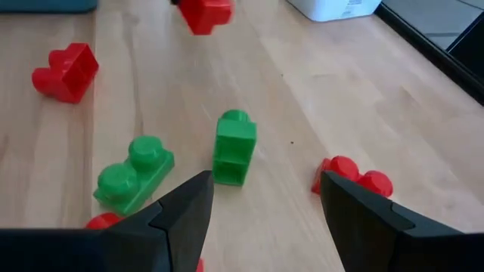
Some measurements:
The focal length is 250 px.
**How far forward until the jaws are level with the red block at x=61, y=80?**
Roughly 143 millimetres.

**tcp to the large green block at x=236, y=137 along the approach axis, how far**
The large green block at x=236, y=137 is 81 millimetres ahead.

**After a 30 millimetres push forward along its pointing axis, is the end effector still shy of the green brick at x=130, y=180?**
Yep

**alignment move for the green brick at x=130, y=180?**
95 millimetres left and 37 millimetres down, then it's aligned.

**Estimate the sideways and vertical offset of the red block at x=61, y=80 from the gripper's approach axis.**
To line the gripper up with the red block at x=61, y=80 in its own frame, it should move 187 millimetres left and 25 millimetres up.

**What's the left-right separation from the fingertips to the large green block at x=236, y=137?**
Looks like 16 millimetres left.

